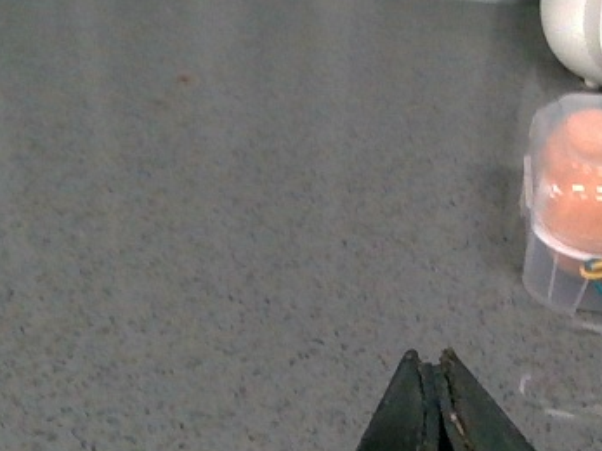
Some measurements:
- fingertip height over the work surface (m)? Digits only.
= 0.12
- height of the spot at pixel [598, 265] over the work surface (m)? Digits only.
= 0.03
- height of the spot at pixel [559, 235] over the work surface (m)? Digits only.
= 0.03
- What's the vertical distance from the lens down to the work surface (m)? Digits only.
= 0.19
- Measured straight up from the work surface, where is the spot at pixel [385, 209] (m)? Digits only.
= 0.00
